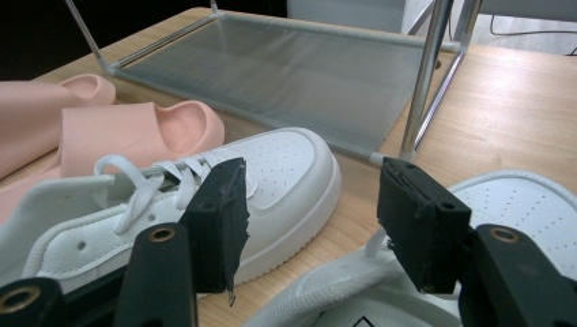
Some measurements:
- I'm wondering how far the spot at [547, 64] is from the spot at [392, 301]. Answer in cm.
- 40.9 centimetres
- Please report the distance between the lens and the spot at [559, 150]. Answer in cm.
- 26.7 centimetres
- What is the true 3D distance from the spot at [335, 61] to the spot at [166, 173], in cm?
- 31.4 centimetres
- Say how far the spot at [561, 157] is from the spot at [559, 150]. Answer in cm.
- 0.9 centimetres
- Relative to the camera, is the spot at [335, 61] farther off than the spot at [561, 157]? Return a boolean.
- true
